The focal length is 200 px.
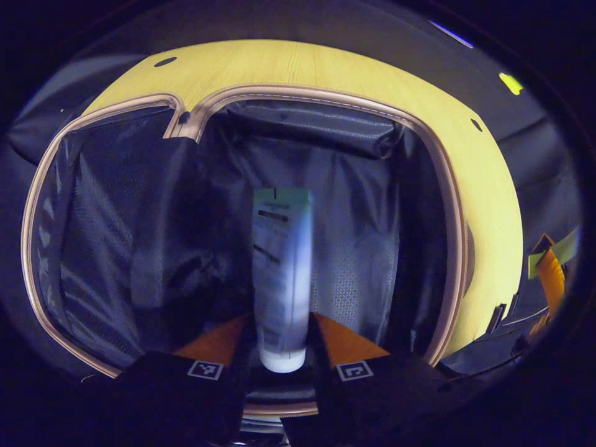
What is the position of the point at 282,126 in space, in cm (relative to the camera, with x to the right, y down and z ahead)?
(-1.4, -11.4, 18.3)

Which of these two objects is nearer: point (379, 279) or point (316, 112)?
point (316, 112)

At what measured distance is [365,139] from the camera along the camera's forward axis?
0.202 meters

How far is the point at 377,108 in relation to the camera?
0.519 feet

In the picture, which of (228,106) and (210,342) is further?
(228,106)

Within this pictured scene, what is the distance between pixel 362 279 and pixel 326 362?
150 millimetres

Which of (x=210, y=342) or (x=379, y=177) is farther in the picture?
(x=379, y=177)

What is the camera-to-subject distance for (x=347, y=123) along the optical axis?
184mm

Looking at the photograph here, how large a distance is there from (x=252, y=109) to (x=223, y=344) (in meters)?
0.220

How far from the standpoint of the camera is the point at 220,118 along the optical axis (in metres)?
0.157

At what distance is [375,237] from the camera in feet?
0.736

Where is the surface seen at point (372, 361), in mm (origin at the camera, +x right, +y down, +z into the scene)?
(39, 76, 70)

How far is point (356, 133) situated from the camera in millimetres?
195

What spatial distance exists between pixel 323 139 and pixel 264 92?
0.090 metres

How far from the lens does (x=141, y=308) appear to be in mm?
95

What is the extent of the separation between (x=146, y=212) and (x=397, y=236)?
261mm

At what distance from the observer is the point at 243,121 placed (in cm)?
17.3
